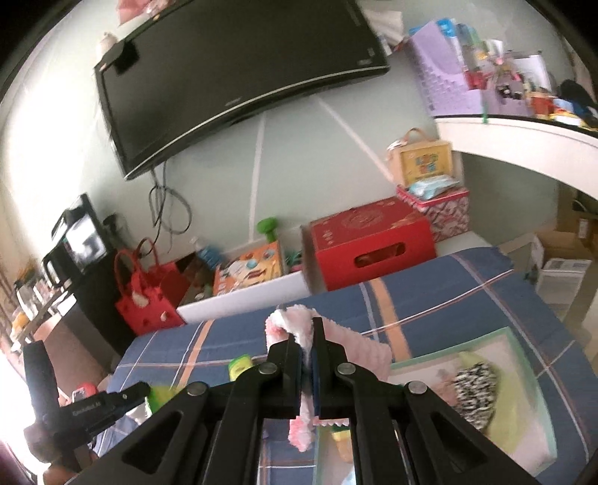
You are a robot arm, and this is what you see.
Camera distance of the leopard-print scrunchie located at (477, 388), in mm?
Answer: 168 mm
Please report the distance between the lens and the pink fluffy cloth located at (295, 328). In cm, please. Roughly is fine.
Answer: 10 cm
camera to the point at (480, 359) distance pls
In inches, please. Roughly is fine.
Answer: 9 in
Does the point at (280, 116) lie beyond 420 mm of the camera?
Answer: yes
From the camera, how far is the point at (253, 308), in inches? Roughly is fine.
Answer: 23 in
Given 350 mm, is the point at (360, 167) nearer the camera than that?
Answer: no
